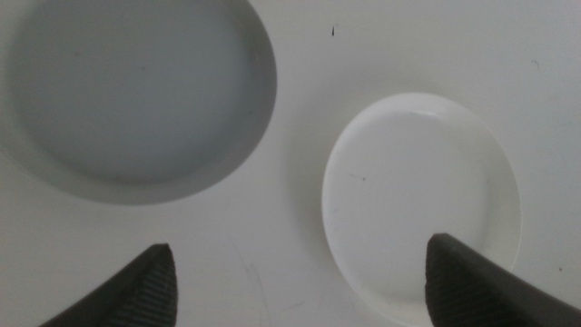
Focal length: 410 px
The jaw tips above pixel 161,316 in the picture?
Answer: Yes
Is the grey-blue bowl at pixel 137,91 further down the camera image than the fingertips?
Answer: No
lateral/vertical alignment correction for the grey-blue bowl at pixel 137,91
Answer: Left 11.0 cm and up 1.2 cm
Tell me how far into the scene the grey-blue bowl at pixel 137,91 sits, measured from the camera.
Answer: Approx. 28.5 cm
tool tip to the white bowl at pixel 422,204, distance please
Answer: Approx. 25.1 cm
